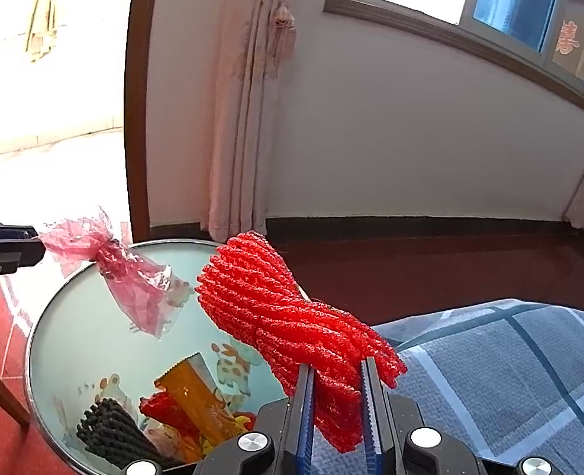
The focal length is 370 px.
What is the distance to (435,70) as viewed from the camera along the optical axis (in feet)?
3.867

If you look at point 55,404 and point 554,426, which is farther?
point 55,404

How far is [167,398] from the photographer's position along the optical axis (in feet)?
0.983

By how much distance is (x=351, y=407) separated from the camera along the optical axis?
105 millimetres

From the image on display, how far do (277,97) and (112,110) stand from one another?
6.376 feet

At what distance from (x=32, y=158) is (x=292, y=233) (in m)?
1.977

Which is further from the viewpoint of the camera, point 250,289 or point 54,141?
point 54,141

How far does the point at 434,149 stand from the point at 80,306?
55.38 inches

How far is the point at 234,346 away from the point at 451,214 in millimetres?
1516

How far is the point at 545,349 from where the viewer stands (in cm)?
23.8

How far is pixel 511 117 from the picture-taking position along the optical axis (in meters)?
1.385

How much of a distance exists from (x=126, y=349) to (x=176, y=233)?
3.105 feet

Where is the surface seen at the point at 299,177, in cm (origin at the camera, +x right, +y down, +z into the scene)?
(2.5, -21.4, 129.4)

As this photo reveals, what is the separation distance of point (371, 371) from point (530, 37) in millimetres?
1847

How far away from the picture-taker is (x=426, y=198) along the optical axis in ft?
4.998

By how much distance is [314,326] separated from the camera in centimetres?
12.6

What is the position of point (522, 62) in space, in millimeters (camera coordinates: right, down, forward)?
(977, -814, 1244)

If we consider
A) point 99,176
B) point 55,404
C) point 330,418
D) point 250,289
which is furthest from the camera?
point 99,176

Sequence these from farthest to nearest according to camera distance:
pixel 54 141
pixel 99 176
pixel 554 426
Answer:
pixel 54 141
pixel 99 176
pixel 554 426

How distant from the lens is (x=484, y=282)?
143.9 centimetres

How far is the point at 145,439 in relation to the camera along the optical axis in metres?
0.250

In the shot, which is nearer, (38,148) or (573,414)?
(573,414)

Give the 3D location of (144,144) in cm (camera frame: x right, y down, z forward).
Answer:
(-45.8, -29.2, 104.0)
